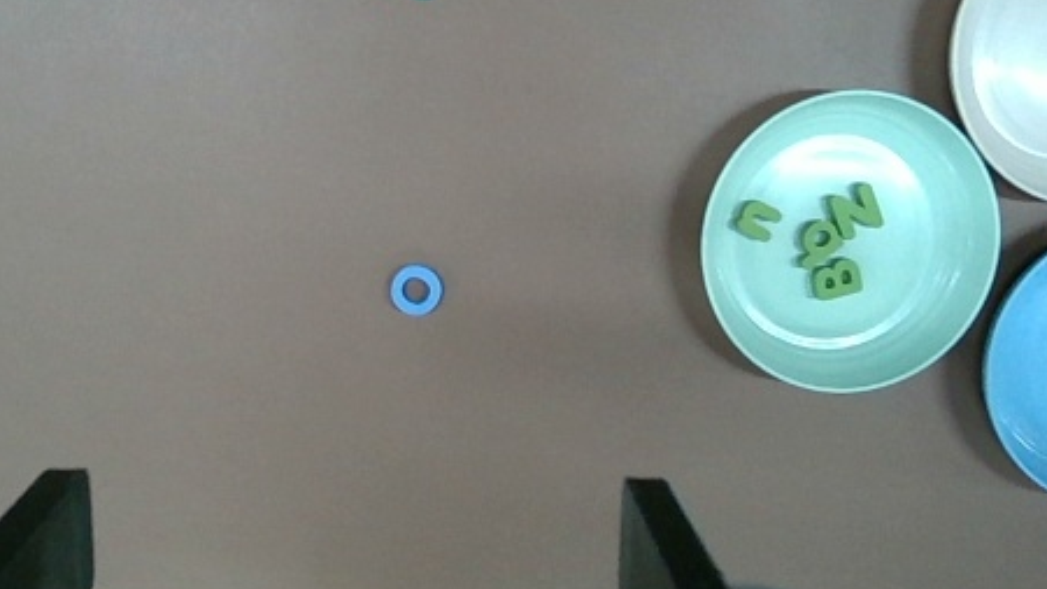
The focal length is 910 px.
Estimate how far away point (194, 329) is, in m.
0.594
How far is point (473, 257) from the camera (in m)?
0.595
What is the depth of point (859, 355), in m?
0.598
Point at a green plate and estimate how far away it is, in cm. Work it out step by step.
Location: (855, 222)
Endpoints: (850, 91), (850, 389)
Apparent span = 389 - 91 = 298 px
Real span ≈ 19.6 cm
Depth = focal length × real span / apparent span = 910 × 19.6 / 298 = 59.9 cm
